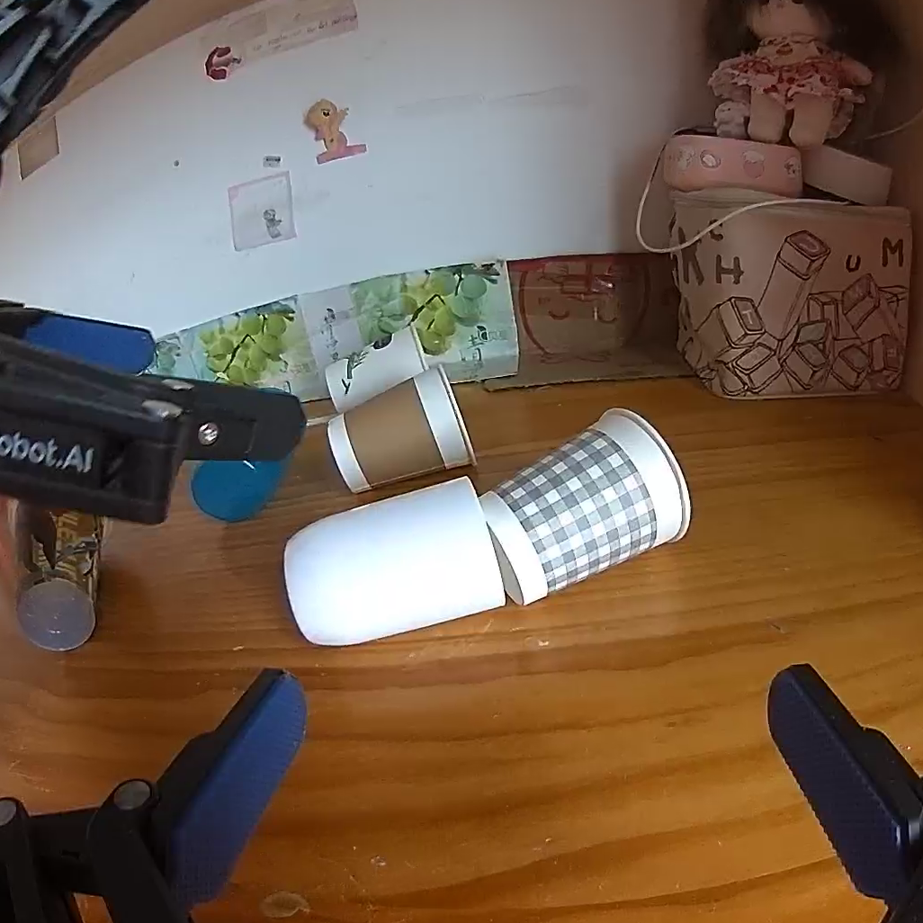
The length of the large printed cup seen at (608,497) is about 0.09 meters.
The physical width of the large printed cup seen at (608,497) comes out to 0.06 meters.
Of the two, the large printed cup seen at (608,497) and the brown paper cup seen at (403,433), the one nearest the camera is the large printed cup.
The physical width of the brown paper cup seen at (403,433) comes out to 0.06 meters.
